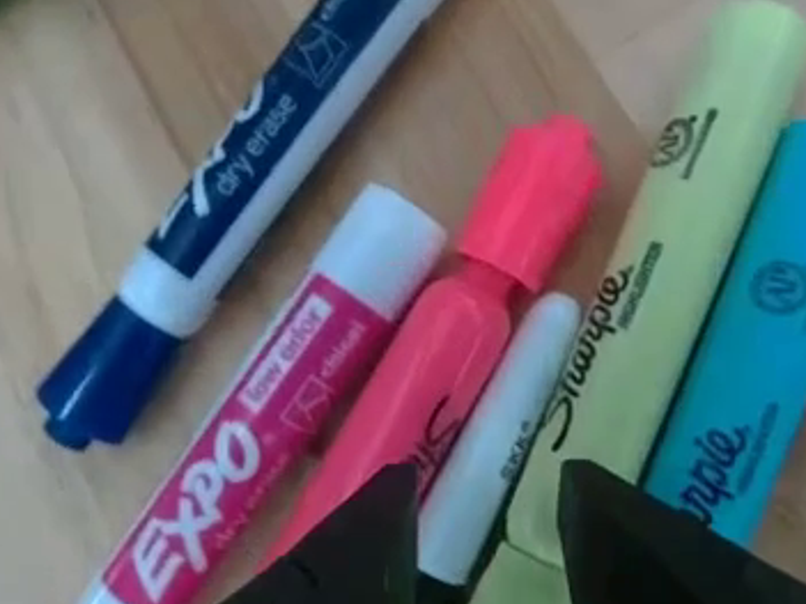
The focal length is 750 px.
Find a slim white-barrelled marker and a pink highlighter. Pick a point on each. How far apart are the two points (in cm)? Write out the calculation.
Slim white-barrelled marker: at (513, 419), depth ≈ 12.1 cm
Pink highlighter: at (446, 341), depth ≈ 12.1 cm
Difference in the image plane ≈ 1.7 cm
Depth difference = 12.1 - 12.1 = 0.0 cm
Distance = √(difference in the image plane² + depth difference²) = √(1.7² + 0.0²) = 1.7 cm
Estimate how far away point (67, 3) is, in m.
0.161
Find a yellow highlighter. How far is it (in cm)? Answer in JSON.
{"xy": [664, 274], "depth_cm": 11.3}
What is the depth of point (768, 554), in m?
0.121
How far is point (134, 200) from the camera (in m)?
0.152
